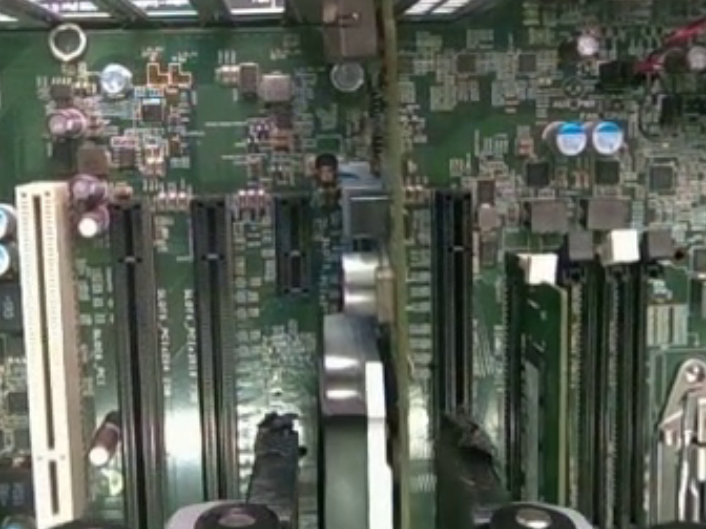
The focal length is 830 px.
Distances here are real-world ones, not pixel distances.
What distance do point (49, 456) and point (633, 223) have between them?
161 mm

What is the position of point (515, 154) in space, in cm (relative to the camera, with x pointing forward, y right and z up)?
(21.5, 4.2, 2.9)

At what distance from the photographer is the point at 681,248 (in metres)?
0.223

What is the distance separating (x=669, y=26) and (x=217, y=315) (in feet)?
0.454

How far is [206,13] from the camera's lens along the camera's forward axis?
0.187 meters

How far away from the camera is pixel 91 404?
0.707 ft

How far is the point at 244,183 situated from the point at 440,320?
6.2 centimetres

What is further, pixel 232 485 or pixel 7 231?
pixel 232 485

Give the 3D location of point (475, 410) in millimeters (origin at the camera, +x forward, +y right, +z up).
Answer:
(225, 33, -38)

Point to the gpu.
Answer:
(358,483)

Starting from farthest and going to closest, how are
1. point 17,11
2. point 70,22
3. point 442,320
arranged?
point 442,320
point 70,22
point 17,11

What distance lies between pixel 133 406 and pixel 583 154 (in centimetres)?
13.4

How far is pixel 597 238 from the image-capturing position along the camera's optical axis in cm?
20.9

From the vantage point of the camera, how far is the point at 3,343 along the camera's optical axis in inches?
8.29

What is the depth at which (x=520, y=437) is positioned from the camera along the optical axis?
22.7 cm

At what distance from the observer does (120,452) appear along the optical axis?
0.218m

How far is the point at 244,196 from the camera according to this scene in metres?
0.211

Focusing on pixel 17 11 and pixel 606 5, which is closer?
pixel 17 11
